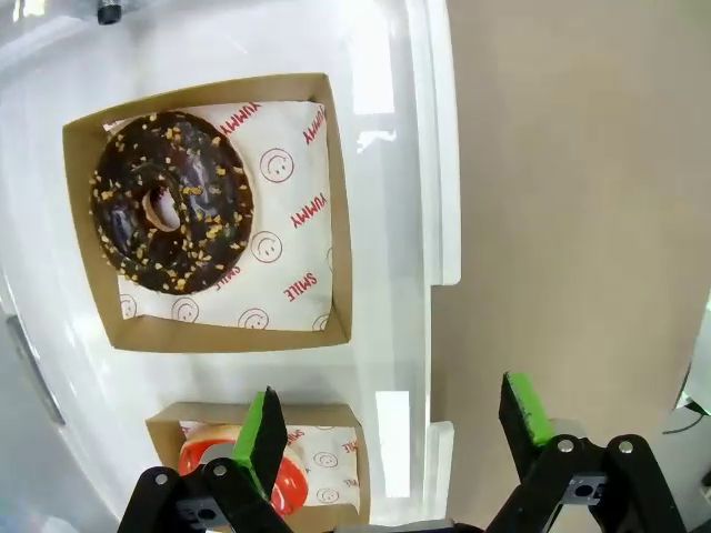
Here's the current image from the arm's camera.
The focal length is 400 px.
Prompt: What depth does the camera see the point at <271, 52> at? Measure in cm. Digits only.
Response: 17.7

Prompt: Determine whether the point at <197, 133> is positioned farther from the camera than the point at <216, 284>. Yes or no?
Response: No.

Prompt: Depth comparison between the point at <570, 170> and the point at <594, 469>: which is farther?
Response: point at <570, 170>

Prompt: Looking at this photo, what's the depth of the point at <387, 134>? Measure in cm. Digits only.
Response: 19.4

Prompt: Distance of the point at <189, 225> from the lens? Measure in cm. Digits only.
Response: 17.7

